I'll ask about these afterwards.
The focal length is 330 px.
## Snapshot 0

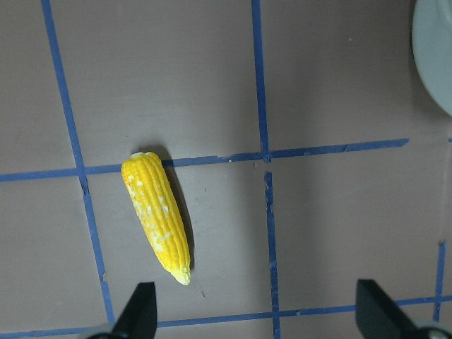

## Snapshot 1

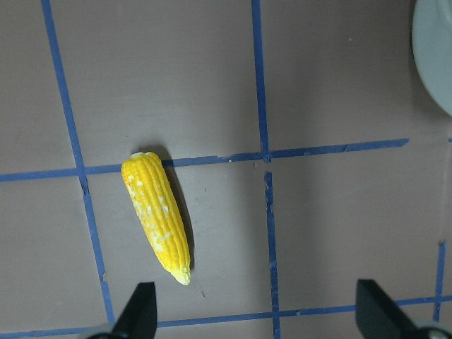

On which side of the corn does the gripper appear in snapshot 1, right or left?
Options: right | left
right
